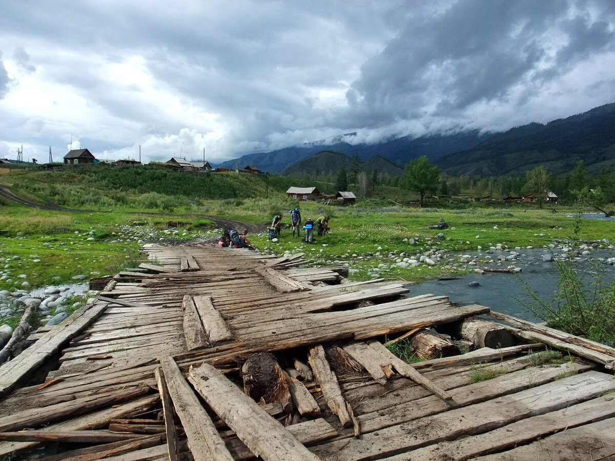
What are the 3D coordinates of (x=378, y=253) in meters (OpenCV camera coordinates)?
(3.63, 1.19, 17.20)

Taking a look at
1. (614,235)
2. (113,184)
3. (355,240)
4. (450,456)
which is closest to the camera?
(450,456)

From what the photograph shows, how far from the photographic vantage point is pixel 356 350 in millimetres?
4848

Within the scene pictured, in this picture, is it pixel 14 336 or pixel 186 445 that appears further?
pixel 14 336

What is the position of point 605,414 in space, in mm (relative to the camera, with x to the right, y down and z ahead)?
(2910, 1802, 3291)

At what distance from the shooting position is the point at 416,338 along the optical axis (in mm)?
5422

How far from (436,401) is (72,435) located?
141 inches

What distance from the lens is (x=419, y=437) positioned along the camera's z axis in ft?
9.87

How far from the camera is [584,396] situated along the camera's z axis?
3.64 meters

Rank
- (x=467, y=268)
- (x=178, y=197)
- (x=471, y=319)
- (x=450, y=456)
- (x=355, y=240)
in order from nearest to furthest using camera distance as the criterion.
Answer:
(x=450, y=456) < (x=471, y=319) < (x=467, y=268) < (x=355, y=240) < (x=178, y=197)

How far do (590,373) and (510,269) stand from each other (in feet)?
35.7

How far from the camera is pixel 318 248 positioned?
1867 cm

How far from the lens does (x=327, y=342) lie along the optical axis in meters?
5.09

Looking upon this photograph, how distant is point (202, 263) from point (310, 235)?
8.93 m

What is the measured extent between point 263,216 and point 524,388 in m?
34.3

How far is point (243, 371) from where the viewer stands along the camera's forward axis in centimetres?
415

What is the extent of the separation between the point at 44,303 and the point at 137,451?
780 centimetres

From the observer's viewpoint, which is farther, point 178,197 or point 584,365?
point 178,197

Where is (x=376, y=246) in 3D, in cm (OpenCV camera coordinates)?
(384, 87, 1872)

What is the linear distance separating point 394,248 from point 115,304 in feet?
47.2

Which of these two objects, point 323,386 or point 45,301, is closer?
point 323,386

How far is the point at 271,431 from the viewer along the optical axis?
2.96m

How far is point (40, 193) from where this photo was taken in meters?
48.2
